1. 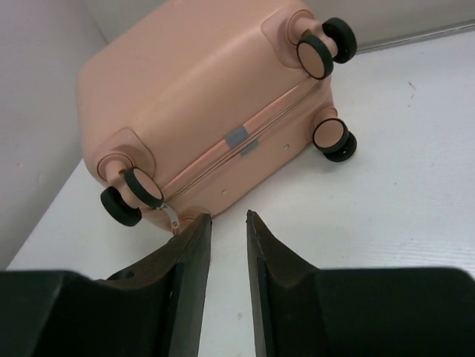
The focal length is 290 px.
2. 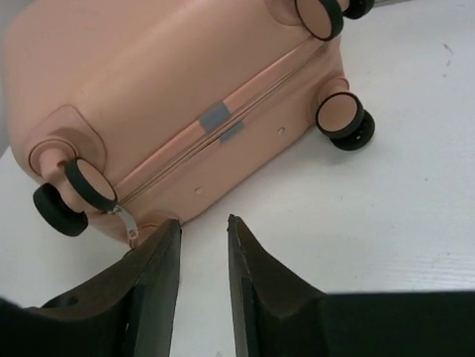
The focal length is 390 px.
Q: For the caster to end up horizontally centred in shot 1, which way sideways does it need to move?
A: right
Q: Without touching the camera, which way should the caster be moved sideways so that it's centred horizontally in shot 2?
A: right
